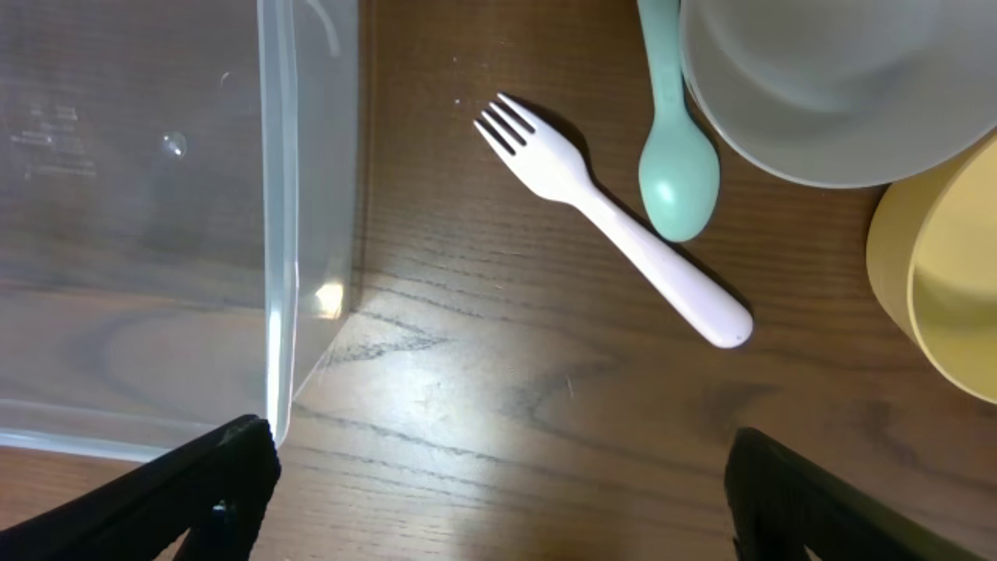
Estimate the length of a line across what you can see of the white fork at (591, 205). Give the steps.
Physical size ≈ 15.3 cm
Endpoints: (494, 113), (737, 343)
Apparent size = sqrt((737 - 494)^2 + (343 - 113)^2) = 335 px
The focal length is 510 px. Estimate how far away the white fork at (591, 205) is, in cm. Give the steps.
Distance from the camera = focal length * physical size / apparent size = 510 * 15.3 / 335 = 23.3 cm
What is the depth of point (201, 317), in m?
0.258
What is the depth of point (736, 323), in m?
0.232
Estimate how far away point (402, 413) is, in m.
0.267
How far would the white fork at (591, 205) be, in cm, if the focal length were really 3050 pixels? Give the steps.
Distance from the camera = focal length * physical size / apparent size = 3050 * 15.3 / 335 = 139.3 cm
